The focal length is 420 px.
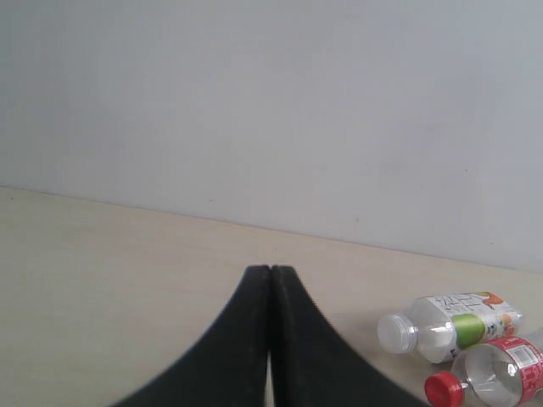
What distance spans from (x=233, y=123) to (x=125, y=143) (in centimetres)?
17.4

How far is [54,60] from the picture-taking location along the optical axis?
60.9cm

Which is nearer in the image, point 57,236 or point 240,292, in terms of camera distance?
point 240,292

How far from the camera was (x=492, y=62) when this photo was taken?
634 mm

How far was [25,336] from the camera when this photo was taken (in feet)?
1.307

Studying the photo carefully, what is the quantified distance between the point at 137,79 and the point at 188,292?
1.066 feet

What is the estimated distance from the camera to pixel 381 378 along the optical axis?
0.221 feet

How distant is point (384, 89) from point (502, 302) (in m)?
0.335

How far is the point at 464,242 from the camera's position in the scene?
75.2cm

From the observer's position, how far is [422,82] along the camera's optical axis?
25.26 inches

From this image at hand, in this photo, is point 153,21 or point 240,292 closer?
point 240,292

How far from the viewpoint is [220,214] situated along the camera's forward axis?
71.1cm

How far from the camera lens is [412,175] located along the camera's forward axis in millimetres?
700

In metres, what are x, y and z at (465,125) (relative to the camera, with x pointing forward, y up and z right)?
(0.671, 0.095, 0.311)

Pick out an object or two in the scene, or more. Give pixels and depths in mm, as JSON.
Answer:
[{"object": "plain grey wall", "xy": [254, 101], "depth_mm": 642}]

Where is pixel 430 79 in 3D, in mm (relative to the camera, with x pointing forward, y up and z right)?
(640, 161, 244)

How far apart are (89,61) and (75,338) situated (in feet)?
1.291
